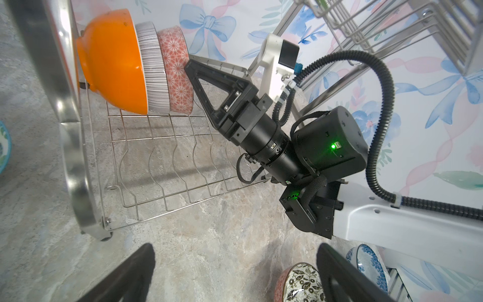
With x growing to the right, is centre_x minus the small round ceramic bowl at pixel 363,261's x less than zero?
yes
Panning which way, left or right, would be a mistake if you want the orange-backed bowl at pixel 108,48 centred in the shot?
right
